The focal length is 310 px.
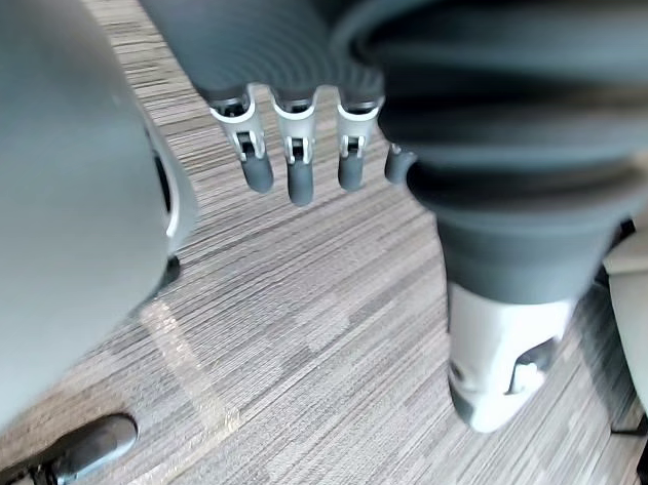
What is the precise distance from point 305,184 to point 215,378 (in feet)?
1.620

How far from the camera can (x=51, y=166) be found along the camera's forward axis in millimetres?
78

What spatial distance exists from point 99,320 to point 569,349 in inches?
54.24

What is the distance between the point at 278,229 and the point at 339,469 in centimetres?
50.5

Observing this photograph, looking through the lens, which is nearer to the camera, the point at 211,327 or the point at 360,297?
the point at 211,327

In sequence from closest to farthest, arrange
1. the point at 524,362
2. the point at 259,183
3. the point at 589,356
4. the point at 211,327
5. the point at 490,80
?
1. the point at 490,80
2. the point at 524,362
3. the point at 259,183
4. the point at 211,327
5. the point at 589,356

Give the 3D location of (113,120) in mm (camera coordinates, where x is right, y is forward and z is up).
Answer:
(-61, 94, 36)

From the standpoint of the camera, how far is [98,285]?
0.093 meters

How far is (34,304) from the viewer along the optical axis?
0.254ft

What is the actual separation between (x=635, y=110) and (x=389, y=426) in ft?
2.581

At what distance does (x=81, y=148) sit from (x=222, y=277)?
0.518m

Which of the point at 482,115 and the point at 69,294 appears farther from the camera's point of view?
the point at 69,294

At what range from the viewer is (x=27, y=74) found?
7.3 cm

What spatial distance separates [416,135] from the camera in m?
0.052

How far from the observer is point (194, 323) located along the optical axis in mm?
547

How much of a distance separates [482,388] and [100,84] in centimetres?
13.1

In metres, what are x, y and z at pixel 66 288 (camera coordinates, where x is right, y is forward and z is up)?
(-0.068, 0.084, -0.012)

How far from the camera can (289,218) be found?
66.2 centimetres

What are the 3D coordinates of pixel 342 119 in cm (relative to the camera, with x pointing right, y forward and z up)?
(0.9, 14.2, 5.6)

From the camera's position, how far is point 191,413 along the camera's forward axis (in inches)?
20.52

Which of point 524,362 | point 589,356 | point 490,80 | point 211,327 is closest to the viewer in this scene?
point 490,80

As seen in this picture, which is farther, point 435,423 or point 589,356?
point 589,356

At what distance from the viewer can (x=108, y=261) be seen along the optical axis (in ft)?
0.313
